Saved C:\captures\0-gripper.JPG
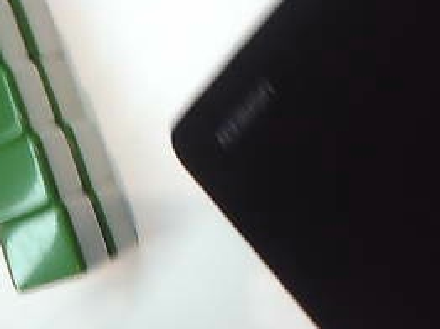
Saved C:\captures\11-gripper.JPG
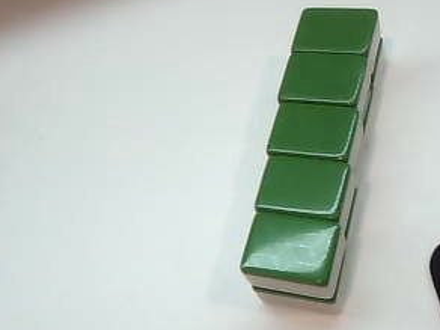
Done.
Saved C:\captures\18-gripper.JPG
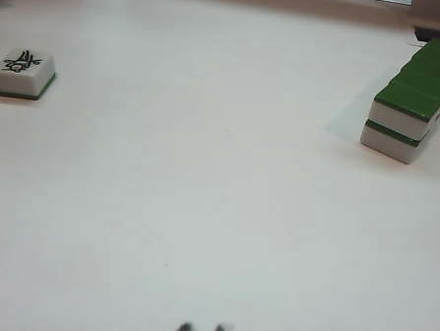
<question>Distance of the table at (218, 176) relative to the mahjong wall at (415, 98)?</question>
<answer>~0.164m</answer>
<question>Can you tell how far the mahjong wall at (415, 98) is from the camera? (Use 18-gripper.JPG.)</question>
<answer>~0.336m</answer>
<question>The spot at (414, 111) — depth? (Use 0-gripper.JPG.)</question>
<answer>~0.292m</answer>
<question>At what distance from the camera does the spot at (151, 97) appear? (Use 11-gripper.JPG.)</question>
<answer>~0.458m</answer>
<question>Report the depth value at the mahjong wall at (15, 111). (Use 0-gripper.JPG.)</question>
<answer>~0.334m</answer>
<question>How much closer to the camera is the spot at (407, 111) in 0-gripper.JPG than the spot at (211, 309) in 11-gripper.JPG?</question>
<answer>0.071m</answer>
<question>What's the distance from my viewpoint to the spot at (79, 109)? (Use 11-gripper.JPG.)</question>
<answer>~0.472m</answer>
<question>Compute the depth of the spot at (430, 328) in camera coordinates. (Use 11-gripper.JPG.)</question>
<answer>~0.324m</answer>
